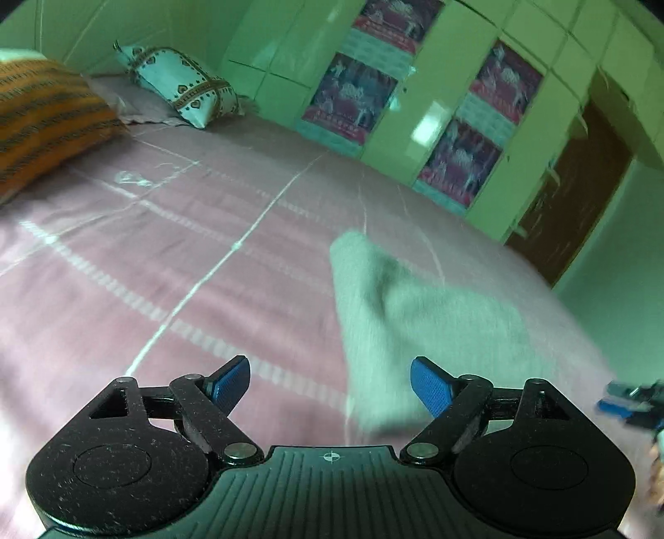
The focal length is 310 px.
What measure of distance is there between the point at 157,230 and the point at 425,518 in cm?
31.1

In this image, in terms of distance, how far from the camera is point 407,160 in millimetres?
1653

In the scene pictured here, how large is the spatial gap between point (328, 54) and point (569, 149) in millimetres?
2055

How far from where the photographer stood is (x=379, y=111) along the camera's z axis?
151.2 centimetres

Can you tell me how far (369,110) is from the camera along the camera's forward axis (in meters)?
1.51

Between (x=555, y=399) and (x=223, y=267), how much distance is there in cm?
26.9

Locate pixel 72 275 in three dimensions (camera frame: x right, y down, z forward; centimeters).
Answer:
(-19.6, -1.0, 17.6)

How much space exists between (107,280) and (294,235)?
0.23m

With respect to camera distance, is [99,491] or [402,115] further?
[402,115]

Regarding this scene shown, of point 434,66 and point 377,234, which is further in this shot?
point 434,66

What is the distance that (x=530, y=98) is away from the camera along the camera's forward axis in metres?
1.32

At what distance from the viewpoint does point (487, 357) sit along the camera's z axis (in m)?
0.29

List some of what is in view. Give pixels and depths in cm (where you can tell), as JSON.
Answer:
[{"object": "pink bed", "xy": [166, 257], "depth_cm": 24.9}, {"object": "white patterned pillow", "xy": [183, 85], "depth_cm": 54.5}, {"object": "orange striped pillow", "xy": [46, 125]}, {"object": "grey pants", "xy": [415, 315], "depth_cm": 30.4}]

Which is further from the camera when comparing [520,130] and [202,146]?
[520,130]

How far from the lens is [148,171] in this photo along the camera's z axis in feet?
1.13

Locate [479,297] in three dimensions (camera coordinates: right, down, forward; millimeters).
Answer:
(206, 13, 390)

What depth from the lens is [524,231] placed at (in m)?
2.15

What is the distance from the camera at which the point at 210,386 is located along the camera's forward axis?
9.6cm
